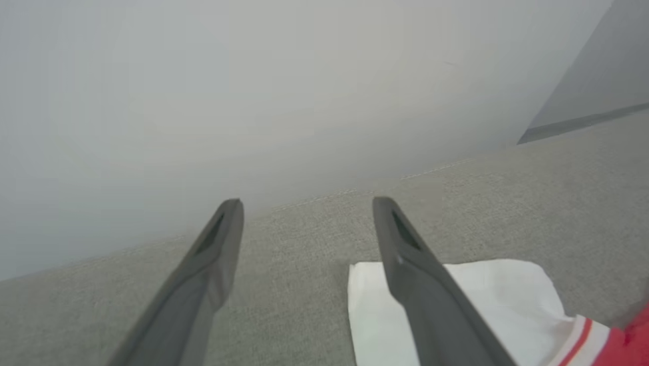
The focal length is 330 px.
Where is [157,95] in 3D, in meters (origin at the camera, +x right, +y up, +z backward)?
(-0.162, 0.085, -0.307)

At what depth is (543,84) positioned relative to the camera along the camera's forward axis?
0.521 metres

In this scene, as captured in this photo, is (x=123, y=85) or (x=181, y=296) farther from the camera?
(x=123, y=85)

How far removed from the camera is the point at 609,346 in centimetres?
19.7

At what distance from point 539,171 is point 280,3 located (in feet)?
0.957

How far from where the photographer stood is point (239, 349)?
189mm

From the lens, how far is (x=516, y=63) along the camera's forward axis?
45.9 centimetres

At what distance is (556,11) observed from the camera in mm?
413

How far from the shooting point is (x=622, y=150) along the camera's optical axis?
0.351m

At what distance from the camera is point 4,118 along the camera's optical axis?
0.883 feet

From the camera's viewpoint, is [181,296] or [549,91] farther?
[549,91]

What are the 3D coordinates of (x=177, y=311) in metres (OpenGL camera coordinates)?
(-0.031, -0.027, -0.067)

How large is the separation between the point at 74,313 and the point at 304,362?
0.490 ft

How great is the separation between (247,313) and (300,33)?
25.5 centimetres

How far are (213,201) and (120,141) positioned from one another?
0.143 meters

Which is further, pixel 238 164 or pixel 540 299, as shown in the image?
pixel 238 164

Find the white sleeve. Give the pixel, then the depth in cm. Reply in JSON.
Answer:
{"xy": [488, 303], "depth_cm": 21.6}

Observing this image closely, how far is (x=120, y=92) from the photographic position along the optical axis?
0.292 m
